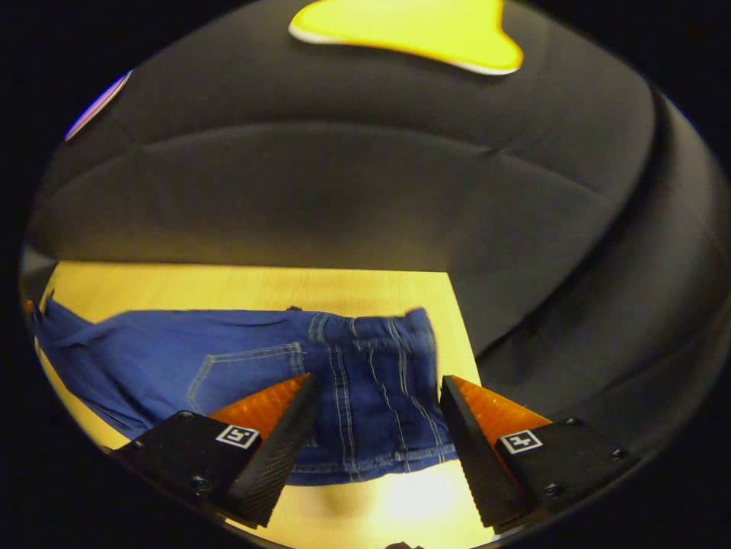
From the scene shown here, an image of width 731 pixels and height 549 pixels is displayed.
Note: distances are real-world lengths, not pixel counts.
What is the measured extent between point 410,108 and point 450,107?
0.102ft

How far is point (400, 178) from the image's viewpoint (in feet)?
0.666

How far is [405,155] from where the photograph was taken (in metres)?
0.181

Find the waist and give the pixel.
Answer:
(378, 427)

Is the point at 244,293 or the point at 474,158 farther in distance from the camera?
the point at 244,293

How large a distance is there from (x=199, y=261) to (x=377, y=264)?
260 millimetres

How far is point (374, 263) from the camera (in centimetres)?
32.2

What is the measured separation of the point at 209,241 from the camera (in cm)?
26.0

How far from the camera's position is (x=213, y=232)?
24.9 cm

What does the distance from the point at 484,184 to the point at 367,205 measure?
0.397 feet

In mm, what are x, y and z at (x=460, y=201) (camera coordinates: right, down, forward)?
(97, -86, 228)

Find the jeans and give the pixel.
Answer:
(196, 359)

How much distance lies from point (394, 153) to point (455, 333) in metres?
0.224

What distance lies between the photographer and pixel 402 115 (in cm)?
14.6

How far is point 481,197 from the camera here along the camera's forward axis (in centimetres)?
22.3

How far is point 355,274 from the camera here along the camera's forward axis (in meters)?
0.318

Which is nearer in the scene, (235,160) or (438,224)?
(235,160)

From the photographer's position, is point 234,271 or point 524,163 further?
point 234,271

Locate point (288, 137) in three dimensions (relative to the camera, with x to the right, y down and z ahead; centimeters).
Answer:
(-6.2, -12.2, 15.8)
